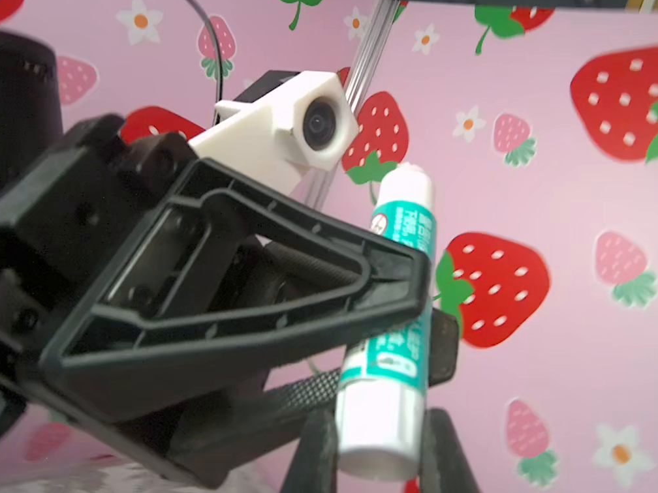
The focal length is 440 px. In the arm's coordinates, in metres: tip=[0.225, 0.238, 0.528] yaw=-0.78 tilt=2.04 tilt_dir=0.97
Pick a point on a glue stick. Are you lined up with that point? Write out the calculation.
Glue stick: pixel (380, 404)
Where the gripper would land if lowered straight down: (378, 439)
Offset right in the image ≈ -0.004 m
Offset up in the image ≈ -0.012 m, ignoring height (the point only appears above the landing spot because of the viewpoint)
Image right, in the arm's axes = (cos(yaw), sin(yaw)) = (cos(-0.78), sin(-0.78)) = (0.711, -0.703)
Image up, in the arm's axes = (-sin(yaw), cos(yaw)) = (0.703, 0.711)
Move = offset right · image right + offset up · image up = -0.004 · (0.711, -0.703) + (-0.012) · (0.703, 0.711) = (-0.011, -0.006) m
New position = tip + move = (0.225, 0.238) + (-0.011, -0.006) = (0.214, 0.232) m
Distance to move = √((-0.011)² + (-0.006)²) = 0.013 m
Lined up (within 0.02 m)? 0.013 < 0.02, so yes
